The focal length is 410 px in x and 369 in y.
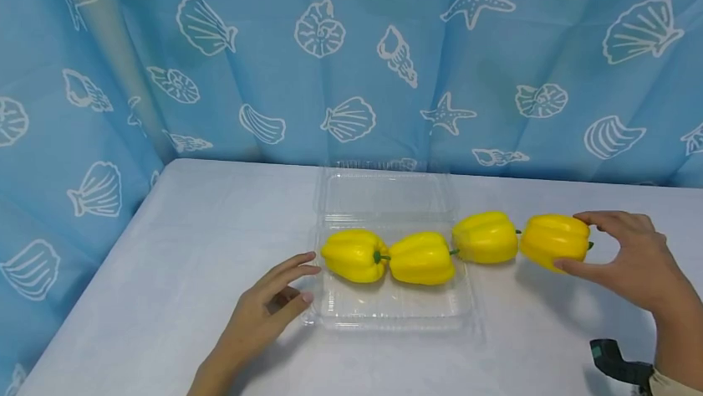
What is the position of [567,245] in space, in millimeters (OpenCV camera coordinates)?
(261, 63, 502)

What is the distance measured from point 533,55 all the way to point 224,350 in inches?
23.45

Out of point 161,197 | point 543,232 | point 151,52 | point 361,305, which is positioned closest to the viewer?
point 543,232

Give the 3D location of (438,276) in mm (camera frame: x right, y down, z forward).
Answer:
(117, 117, 562)

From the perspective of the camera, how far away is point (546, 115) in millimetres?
663

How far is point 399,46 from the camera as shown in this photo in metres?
0.588

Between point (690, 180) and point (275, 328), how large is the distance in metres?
0.789

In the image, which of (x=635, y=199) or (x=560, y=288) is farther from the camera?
(x=635, y=199)

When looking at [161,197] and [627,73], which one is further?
[161,197]

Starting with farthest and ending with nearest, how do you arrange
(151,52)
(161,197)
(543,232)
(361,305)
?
(161,197) > (151,52) > (361,305) > (543,232)

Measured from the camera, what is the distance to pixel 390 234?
0.639m

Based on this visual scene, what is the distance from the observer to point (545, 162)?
0.749 meters

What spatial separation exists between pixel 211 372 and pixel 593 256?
0.464 meters

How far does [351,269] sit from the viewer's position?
22.02 inches

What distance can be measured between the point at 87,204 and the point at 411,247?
0.468 metres

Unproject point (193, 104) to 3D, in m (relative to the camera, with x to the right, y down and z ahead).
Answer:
(-0.276, -0.181, 0.719)

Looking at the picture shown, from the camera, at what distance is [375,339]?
54.4cm

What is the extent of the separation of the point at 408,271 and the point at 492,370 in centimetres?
16.2

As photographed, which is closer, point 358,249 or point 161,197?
point 358,249

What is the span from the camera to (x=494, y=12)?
55.0 centimetres

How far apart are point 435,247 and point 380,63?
31.5cm

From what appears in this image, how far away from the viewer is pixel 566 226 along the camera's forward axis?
514mm

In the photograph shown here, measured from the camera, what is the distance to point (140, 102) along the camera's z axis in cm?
72.9
